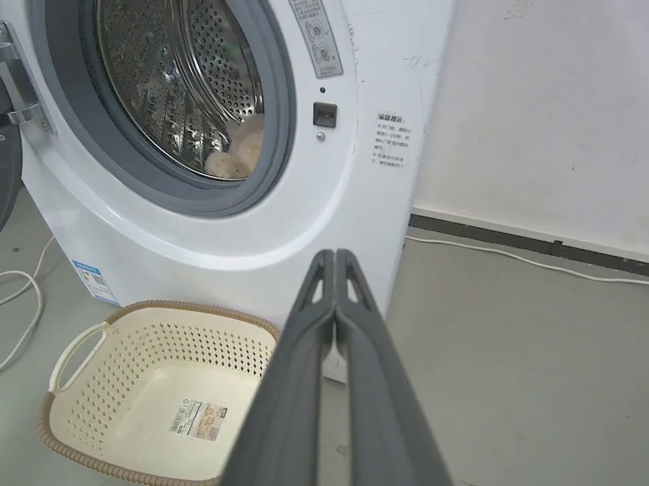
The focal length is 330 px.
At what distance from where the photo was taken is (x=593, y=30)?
0.577 meters

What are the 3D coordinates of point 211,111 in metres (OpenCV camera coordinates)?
(-0.228, -0.266, 0.659)

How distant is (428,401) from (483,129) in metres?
0.591

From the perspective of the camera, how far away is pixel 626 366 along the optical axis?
0.636 meters

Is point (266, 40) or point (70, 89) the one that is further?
point (70, 89)

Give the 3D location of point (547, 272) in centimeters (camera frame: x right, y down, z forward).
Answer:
(56.3, 7.4, 83.0)

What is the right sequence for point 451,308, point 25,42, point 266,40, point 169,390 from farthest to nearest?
1. point 451,308
2. point 169,390
3. point 25,42
4. point 266,40

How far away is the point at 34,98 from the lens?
1.390 feet

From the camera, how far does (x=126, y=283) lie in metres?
0.610

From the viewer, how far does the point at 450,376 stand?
2.040ft

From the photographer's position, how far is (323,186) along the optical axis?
0.361m

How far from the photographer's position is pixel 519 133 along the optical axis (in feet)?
2.377

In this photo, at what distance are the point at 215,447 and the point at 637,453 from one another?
2.251 feet

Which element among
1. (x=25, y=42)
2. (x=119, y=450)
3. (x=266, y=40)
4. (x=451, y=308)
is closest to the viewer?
(x=266, y=40)

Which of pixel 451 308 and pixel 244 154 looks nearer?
pixel 244 154

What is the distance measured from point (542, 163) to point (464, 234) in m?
0.257

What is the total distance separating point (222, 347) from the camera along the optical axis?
576 mm

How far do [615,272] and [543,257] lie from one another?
17.3 cm

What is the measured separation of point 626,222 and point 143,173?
1019 millimetres

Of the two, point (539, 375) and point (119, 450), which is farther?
point (539, 375)

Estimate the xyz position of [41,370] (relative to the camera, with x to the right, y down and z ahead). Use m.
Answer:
(-0.532, 0.241, 0.605)

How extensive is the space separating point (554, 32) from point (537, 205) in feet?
1.246

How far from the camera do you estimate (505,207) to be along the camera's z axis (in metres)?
0.838
